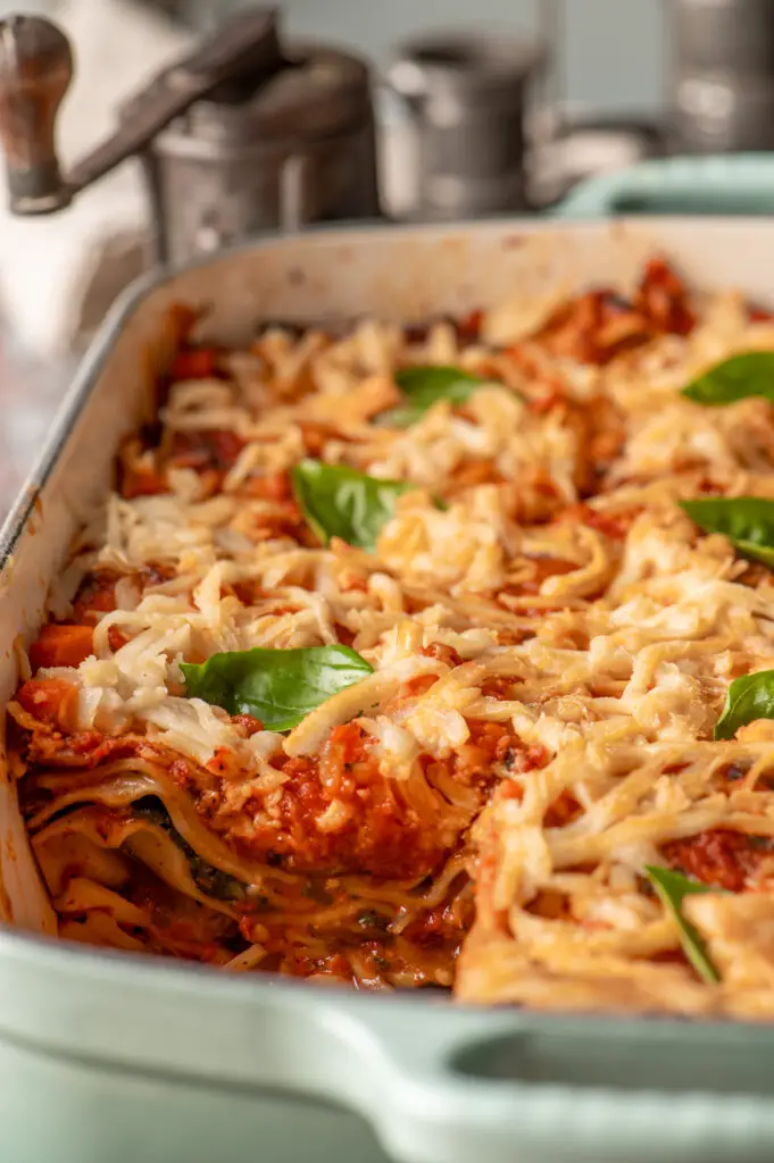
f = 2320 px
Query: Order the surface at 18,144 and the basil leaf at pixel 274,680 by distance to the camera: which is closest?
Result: the basil leaf at pixel 274,680
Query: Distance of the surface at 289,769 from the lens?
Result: 489mm
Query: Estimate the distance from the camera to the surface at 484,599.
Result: 542mm
